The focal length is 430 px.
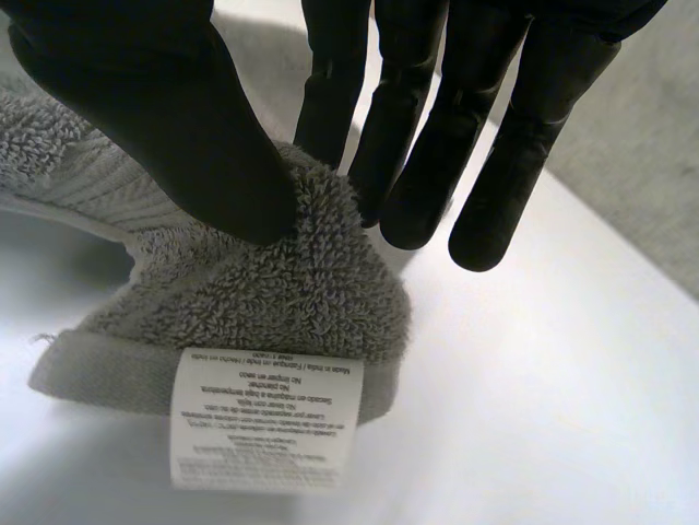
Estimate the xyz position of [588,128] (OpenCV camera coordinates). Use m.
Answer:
(0.320, -0.172, 0.564)

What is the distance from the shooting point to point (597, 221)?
22.58 inches

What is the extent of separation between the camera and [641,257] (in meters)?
0.572

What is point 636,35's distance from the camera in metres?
0.502

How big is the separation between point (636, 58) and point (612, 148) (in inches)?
4.18

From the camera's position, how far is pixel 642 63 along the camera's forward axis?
509mm

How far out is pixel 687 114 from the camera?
19.77 inches

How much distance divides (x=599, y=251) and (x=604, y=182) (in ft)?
0.379

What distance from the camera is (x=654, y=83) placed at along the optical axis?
509 millimetres

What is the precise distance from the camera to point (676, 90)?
0.500 meters

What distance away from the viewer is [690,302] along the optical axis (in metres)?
0.550

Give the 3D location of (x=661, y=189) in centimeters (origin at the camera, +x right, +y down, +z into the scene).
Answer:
(40.2, -8.8, 54.3)

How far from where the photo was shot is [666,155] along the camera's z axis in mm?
528

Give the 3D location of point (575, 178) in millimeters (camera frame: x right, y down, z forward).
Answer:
(318, -111, 594)
